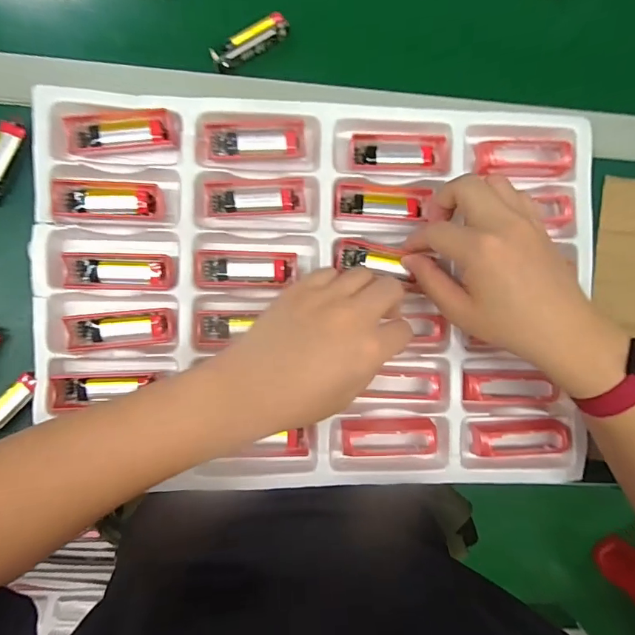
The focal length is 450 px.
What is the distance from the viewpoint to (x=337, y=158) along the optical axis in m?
0.39

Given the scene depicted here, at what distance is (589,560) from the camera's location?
127.6 cm

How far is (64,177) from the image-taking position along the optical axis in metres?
0.35

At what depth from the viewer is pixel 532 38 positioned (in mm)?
506

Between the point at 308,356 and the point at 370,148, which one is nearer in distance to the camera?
the point at 308,356

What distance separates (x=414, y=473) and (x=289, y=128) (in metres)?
0.30

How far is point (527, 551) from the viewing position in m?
1.41

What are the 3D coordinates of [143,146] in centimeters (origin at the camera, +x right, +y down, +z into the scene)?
(-13.8, -13.6, 35.5)

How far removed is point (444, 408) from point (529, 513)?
4.285 feet

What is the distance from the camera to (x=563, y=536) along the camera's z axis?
4.379 feet

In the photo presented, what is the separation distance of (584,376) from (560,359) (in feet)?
0.06

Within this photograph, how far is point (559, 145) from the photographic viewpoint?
1.266 feet

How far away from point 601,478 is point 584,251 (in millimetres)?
193

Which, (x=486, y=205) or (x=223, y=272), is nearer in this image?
(x=486, y=205)

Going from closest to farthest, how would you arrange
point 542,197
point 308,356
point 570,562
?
point 308,356, point 542,197, point 570,562

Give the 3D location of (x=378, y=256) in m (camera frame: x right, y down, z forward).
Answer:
(0.051, -0.051, 0.370)

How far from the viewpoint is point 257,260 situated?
0.36 meters

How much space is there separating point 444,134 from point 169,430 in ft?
1.03

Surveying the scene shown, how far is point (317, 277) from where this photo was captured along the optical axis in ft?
1.02

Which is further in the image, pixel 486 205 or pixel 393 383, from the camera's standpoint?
pixel 393 383

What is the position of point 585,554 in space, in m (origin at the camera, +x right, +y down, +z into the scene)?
(0.774, 0.684, 1.287)

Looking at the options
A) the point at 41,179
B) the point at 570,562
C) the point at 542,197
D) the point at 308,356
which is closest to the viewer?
the point at 308,356

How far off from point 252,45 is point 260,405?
0.30 m
